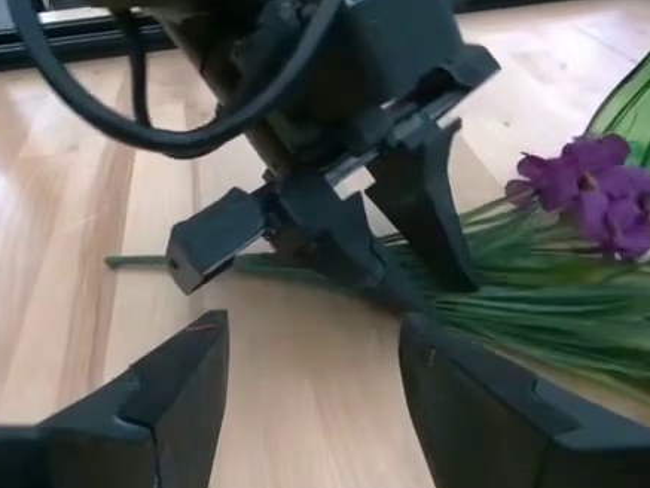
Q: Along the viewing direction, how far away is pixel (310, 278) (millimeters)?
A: 254 mm.
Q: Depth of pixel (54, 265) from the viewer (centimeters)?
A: 26.1 cm.
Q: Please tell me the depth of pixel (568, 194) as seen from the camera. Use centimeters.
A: 23.7 cm.
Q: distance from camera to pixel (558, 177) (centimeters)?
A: 24.2 cm.
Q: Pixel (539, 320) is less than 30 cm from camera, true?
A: Yep.
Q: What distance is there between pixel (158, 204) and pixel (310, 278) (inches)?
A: 4.6 in.
